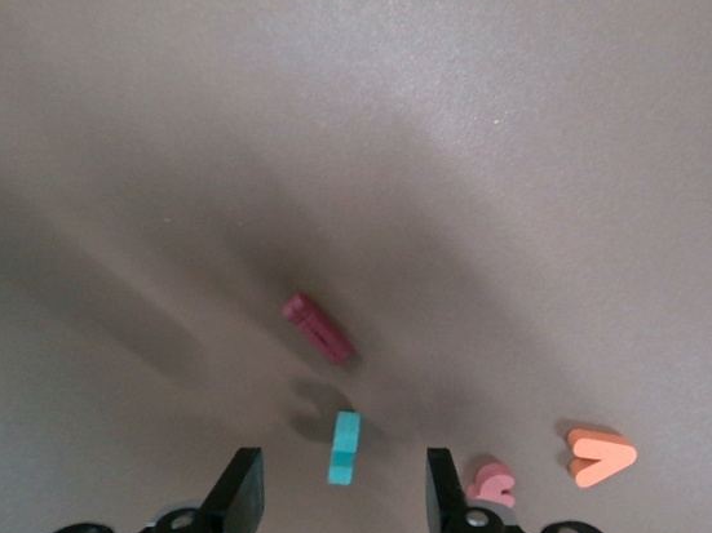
Can you measure the surface at (163, 245) to the surface at (545, 32)? approximately 14.0cm
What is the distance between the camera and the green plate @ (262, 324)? green plate not found
Let me know the depth of the pinkish-red letter @ (490, 483). approximately 18.6cm
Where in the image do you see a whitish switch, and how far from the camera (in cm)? not in the image
the depth at the surface at (8, 185)? approximately 16.7cm
